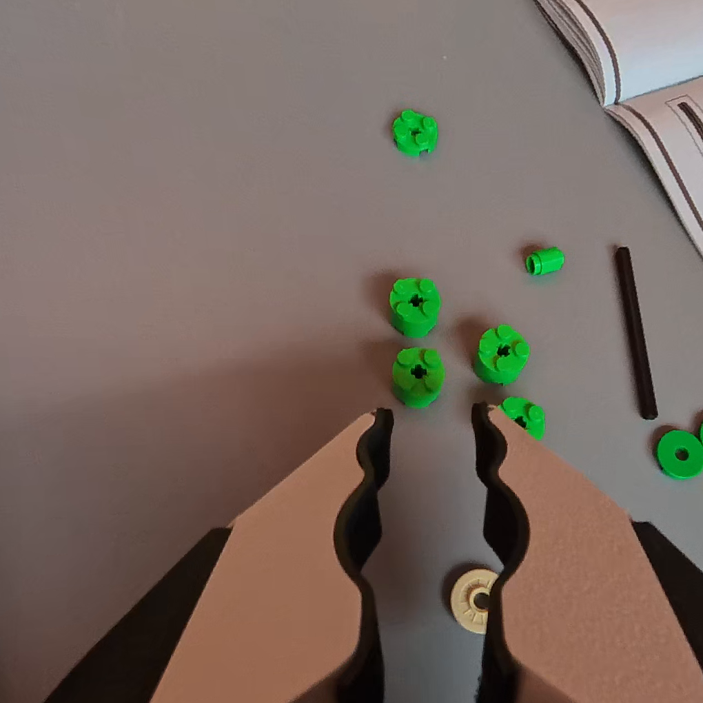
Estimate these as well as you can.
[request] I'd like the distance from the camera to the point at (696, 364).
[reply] The scene depth at the point at (696, 364) is 6.9 inches.
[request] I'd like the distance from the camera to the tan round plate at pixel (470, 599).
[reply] The scene depth at the tan round plate at pixel (470, 599) is 5.6 inches.
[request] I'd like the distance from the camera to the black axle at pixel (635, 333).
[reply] The scene depth at the black axle at pixel (635, 333) is 7.0 inches.
